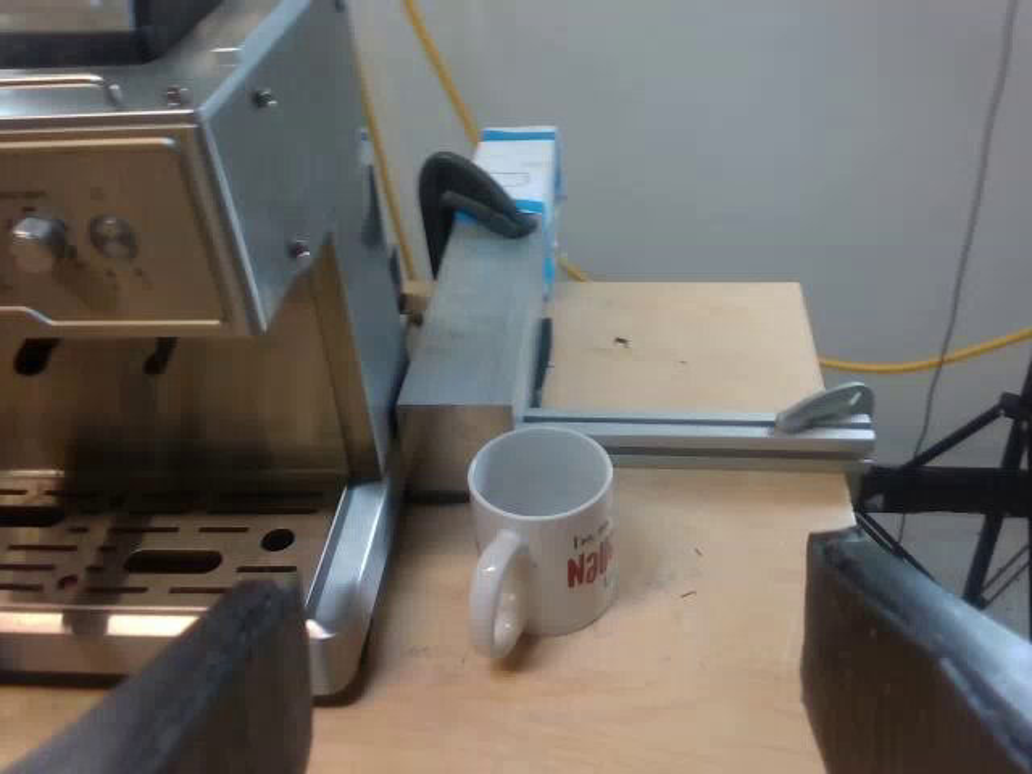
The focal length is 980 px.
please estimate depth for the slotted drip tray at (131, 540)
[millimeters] ~578mm
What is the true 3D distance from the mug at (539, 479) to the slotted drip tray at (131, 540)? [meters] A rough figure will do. ~0.24m
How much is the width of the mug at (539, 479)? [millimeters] ~77mm
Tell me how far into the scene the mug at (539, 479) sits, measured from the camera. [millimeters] ~595mm
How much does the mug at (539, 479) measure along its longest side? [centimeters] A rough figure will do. ~12cm
